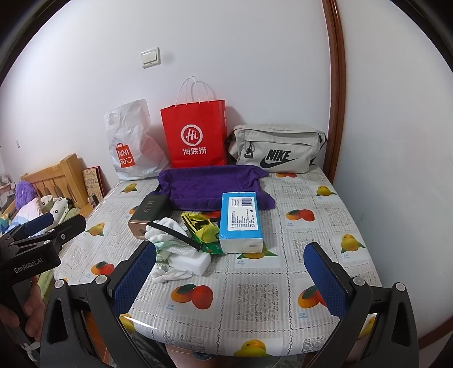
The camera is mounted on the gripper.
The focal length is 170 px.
Comparing the white foam block near [197, 263] and the grey Nike bag near [288, 148], the more distant object is the grey Nike bag.
A grasp on the blue tissue pack requires a jaw opening of about nine centimetres.
Of the blue tissue pack and the white Miniso plastic bag near [137, 157], the shallower in depth is the blue tissue pack.
